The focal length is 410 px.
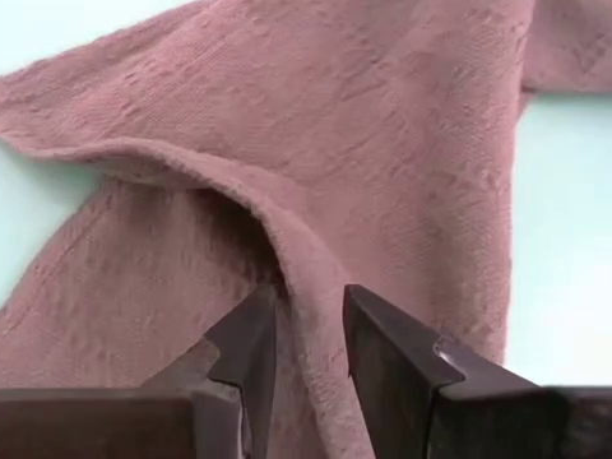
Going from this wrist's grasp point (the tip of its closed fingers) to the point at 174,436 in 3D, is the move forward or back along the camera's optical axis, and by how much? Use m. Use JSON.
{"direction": "back", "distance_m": 0.074}

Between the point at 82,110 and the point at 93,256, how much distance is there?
0.065m

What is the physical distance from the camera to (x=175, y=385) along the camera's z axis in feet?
0.185

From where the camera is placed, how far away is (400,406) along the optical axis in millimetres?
72

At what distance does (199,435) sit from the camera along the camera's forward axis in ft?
0.122

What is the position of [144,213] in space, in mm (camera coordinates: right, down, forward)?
(-70, -7, 173)

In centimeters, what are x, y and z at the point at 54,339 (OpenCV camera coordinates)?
(-10.3, 4.5, 16.0)

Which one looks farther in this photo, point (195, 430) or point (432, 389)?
point (432, 389)

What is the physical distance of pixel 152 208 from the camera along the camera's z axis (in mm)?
174

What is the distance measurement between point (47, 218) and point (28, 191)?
0.015 m

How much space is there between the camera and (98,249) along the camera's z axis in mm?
169

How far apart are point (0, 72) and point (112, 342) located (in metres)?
0.133

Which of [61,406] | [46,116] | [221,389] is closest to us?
[61,406]

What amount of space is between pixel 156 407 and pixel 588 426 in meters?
0.038

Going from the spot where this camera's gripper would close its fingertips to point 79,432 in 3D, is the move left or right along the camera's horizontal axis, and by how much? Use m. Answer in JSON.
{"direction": "left", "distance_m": 0.021}

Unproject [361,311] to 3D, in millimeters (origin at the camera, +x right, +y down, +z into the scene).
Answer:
(12, 18, 90)

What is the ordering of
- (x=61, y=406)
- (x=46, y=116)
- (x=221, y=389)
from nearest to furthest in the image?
1. (x=61, y=406)
2. (x=221, y=389)
3. (x=46, y=116)

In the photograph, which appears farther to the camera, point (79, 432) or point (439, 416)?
point (439, 416)

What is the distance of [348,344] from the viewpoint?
3.96 inches

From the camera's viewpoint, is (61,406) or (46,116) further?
(46,116)

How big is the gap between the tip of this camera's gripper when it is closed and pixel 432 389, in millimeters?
52

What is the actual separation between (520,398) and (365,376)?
0.049 m

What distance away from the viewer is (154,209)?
0.174m

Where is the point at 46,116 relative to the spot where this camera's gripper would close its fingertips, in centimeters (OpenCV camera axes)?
(-11.5, -7.0, 6.2)

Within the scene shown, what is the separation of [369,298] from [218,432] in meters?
0.058

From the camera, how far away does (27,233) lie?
168 mm

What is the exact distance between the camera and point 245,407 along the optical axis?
6.0cm
